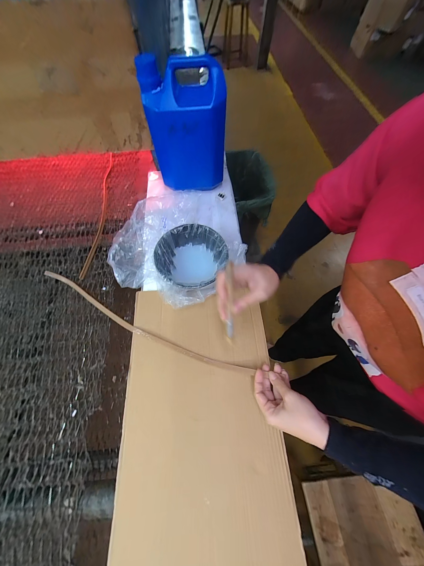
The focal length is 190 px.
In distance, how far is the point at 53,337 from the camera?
0.453 metres

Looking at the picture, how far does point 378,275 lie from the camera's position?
0.247 meters

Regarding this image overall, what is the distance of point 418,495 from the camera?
0.695 ft

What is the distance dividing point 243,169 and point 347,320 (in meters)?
1.078

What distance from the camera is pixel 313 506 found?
49.8 cm

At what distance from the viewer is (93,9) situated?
34.4 centimetres

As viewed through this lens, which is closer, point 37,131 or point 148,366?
point 148,366

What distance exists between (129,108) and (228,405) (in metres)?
0.748

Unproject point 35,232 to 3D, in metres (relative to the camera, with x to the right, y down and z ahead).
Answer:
(-0.541, -0.156, 0.582)

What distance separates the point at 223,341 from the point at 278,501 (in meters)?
0.262

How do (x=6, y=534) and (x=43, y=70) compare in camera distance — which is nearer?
(x=6, y=534)

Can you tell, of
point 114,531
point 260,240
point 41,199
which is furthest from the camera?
point 260,240

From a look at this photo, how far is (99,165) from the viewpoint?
72.9cm

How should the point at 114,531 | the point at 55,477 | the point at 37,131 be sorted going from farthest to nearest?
the point at 37,131 > the point at 55,477 > the point at 114,531

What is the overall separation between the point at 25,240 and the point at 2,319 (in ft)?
0.802

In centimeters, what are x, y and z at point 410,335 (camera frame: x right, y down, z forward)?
(22.7, 6.0, 21.7)

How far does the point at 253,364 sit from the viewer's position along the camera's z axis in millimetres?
385

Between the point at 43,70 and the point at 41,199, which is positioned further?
the point at 41,199

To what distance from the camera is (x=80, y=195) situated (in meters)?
0.654

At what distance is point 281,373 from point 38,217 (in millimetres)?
819

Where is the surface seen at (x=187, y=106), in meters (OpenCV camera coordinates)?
(-0.051, -0.371, 0.398)

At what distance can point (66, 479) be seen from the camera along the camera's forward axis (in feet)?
1.111

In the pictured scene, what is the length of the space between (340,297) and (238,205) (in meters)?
0.722
